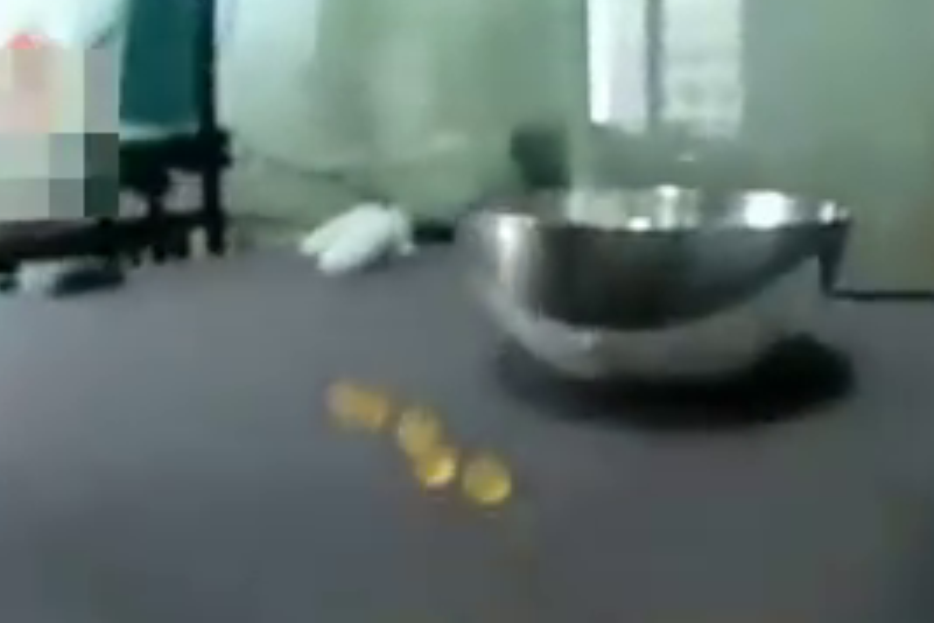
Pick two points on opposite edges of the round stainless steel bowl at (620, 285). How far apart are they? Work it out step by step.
True span ≈ 15.8 cm
Opposite edges: (480, 283), (830, 283)
Span in pixels = 830 - 480 = 350 px
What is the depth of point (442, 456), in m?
0.29
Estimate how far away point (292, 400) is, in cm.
35.9
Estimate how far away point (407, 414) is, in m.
0.34
